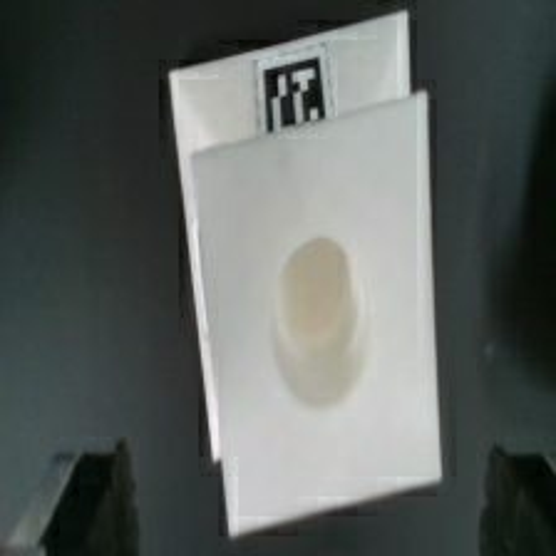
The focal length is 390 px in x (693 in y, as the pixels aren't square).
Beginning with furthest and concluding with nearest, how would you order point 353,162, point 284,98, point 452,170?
point 452,170 > point 284,98 > point 353,162

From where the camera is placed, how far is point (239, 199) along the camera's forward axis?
0.305 feet

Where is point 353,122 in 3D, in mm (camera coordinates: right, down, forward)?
(17, -20, 91)

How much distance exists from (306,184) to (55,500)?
6.2cm

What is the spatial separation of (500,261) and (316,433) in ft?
0.349

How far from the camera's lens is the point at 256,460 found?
0.100m

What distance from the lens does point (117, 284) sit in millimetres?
158

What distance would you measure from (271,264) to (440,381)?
4.16 inches

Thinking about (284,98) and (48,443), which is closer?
(284,98)

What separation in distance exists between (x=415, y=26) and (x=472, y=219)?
0.050m

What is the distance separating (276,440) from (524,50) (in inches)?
5.18

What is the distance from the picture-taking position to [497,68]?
153 mm

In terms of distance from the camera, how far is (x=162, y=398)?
0.165 m

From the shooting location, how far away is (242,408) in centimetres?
9.8

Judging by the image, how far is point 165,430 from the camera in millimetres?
167

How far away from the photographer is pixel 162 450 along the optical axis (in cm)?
16.8

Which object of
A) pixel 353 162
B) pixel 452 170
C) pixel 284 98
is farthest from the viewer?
pixel 452 170

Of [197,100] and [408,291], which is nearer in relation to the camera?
[408,291]

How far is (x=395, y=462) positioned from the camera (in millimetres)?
100

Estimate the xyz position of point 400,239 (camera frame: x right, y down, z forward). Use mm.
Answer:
(28, -5, 94)

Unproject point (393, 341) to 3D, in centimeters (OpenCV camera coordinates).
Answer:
(2.7, 0.9, 9.7)

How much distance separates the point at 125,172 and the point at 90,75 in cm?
2.3

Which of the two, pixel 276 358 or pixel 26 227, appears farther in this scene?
pixel 26 227
